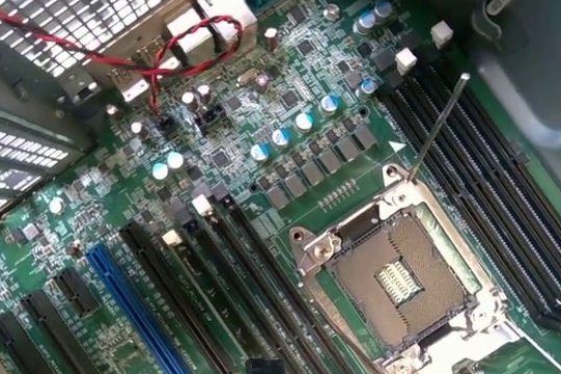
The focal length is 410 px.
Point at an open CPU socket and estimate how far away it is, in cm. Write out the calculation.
Position in the image: (409, 286)
Edges: (352, 213), (458, 366)
Size in the image = √((458 - 352)² + (366 - 213)²) = 186 px
Real size ≈ 8.8 cm
Depth = focal length × real size / size in the image = 410 × 8.8 / 186 = 19.4 cm
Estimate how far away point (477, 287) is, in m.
0.203
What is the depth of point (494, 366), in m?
0.204
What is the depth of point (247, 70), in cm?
20.7
